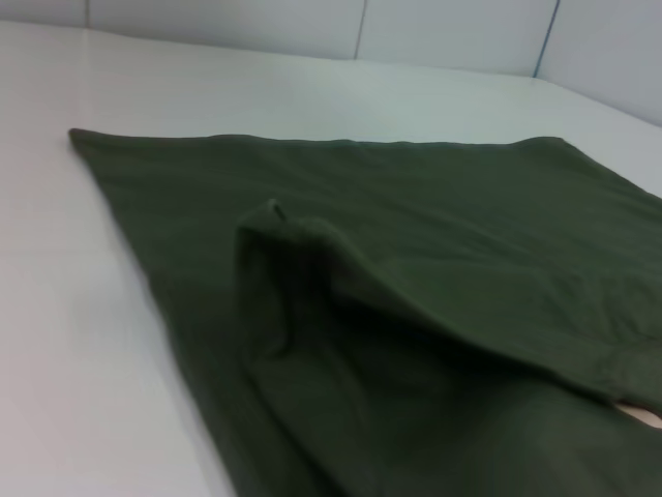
**Question:** I want to know how far the surface at (443, 331) is from the camera. In inches, please. Leave out the unit.
**Answer:** 11.8

**Question:** Say the depth of the surface at (443, 181). In inches, please. Leave out the unit.
**Answer:** 21.4

**Question:** what is distance of the surface at (158, 469) to the camera
In inches, please. Leave out the unit.
**Answer:** 8.6

**Question:** In three-dimensional space, how far apart are the surface at (158, 469) and the surface at (293, 294), in inches? Leave out the unit.
**Answer:** 4.4

**Question:** In terms of distance from the camera, by what margin does the surface at (354, 95) exceed the surface at (293, 294), in inches? Leave out the unit.
**Answer:** 18.2

**Question:** What is the distance between the surface at (443, 331) and the surface at (443, 181), measured point to point, in inches? Leave out the unit.
**Answer:** 10.5

**Question:** How far away from the viewer does the surface at (97, 355) sit, in inches? Leave out the unit.
**Answer:** 10.5

